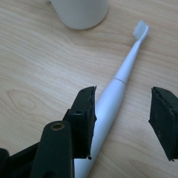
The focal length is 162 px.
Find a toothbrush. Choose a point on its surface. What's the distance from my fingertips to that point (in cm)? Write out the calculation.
Where the fingertips would meet: pixel (122, 98), depth ≈ 11.2 cm
Toothbrush: pixel (117, 89), depth ≈ 16.8 cm
Forward = object depth − fingertip depth = 16.8 − 11.2 = 5.6 cm
Right of the fingertips ≈ 0.0 cm
Down from the fingertips ≈ -0.6 cm
Straight-line distance = √(forward² + right² + down²) = √(5.6² + 0.0² + (-0.6)²) = 5.6 cm
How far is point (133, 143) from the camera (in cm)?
15.9
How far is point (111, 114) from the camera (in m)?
0.16
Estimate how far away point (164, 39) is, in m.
0.20
